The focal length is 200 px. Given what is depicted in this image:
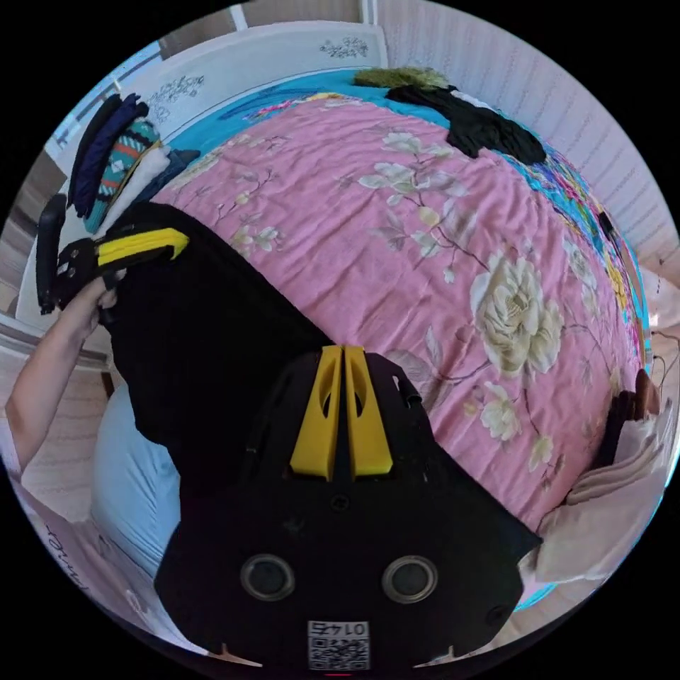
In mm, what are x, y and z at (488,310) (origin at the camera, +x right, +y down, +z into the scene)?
(200, -50, 227)

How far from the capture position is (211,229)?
0.850 feet

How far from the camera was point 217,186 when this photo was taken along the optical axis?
28.0 centimetres

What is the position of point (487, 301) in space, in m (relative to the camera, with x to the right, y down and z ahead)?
(0.203, -0.063, 0.229)

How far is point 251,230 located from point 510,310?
396 mm

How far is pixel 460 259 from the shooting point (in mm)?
242

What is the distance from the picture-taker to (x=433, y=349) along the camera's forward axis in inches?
8.53

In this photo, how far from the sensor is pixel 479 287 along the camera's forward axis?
0.23m

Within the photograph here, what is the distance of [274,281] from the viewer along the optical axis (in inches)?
9.32

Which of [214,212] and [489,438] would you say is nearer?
[489,438]

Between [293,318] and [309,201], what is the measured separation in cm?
19.7

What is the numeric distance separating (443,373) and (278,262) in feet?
0.81

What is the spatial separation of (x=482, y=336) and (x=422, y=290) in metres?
0.10

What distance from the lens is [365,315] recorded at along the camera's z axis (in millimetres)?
227

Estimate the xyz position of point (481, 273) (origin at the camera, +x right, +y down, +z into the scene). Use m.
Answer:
(0.203, -0.106, 0.237)

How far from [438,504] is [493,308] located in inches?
10.92

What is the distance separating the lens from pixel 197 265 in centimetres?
22.2

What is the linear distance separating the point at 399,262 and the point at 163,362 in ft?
1.13

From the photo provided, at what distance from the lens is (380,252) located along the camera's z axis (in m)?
0.24
